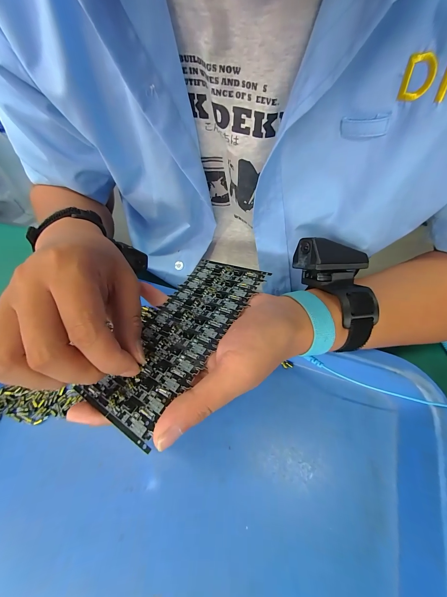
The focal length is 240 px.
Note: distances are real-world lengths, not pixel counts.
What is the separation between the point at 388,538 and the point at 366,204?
26.2 centimetres

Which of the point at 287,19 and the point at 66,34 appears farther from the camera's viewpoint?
the point at 66,34

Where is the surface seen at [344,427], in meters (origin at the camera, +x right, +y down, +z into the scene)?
(0.114, 0.122, 0.229)

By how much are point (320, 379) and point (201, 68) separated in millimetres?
292

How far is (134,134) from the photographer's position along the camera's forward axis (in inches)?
9.54

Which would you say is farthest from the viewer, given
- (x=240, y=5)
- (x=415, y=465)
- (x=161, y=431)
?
(x=415, y=465)

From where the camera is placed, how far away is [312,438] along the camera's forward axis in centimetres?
22.7

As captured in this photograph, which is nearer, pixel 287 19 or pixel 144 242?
pixel 287 19

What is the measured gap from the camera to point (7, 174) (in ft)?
1.919

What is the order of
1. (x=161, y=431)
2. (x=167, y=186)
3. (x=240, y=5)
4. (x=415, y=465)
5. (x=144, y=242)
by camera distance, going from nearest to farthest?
(x=161, y=431) → (x=240, y=5) → (x=415, y=465) → (x=167, y=186) → (x=144, y=242)

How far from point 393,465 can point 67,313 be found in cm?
27.9

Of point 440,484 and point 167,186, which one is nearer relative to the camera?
point 440,484

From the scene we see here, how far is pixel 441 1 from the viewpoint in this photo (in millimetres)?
127

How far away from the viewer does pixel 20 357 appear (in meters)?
0.132

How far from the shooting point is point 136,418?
0.509ft

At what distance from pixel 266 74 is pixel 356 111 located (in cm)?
7.0

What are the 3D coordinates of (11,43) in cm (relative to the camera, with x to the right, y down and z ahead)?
(-15.0, -18.0, 17.2)

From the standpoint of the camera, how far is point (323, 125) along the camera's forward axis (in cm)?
18.8

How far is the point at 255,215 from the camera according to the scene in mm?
244

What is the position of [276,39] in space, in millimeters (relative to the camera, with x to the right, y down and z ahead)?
(35, -170, 159)

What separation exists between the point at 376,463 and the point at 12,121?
1.544 feet

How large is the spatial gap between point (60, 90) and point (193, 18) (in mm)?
115

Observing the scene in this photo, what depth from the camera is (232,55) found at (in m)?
0.176
